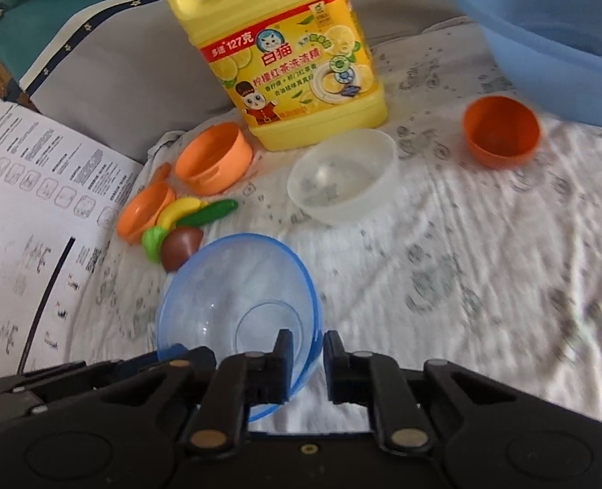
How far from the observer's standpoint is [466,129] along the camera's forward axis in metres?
0.235

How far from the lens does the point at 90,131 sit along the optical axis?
565 millimetres

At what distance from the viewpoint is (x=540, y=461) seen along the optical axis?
0.039 metres

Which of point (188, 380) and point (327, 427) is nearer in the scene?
point (188, 380)

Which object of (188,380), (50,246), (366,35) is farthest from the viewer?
(50,246)

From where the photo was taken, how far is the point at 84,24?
1.230ft

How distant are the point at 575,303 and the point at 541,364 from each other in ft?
0.156

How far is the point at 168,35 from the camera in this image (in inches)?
15.80

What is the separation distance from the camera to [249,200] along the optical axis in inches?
13.48

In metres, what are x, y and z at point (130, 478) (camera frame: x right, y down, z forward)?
(-0.028, 0.037, 0.040)

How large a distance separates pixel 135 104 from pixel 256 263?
493mm

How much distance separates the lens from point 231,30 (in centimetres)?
25.4

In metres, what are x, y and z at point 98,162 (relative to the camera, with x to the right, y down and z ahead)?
(-0.387, -0.159, 0.561)

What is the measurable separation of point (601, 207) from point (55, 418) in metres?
0.313

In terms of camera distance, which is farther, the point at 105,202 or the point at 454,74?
the point at 105,202

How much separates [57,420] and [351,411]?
18.0 cm

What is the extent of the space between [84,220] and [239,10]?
17.00 inches

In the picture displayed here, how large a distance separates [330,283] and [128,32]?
0.472 m

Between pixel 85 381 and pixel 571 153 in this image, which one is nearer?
pixel 85 381

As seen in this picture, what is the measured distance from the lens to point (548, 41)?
16.3 cm

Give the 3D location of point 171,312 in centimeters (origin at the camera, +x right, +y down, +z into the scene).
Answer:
(-7.3, 3.8, 18.1)

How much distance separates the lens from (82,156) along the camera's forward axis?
54.6cm

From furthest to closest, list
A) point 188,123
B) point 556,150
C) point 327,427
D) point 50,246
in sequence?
point 188,123, point 50,246, point 556,150, point 327,427
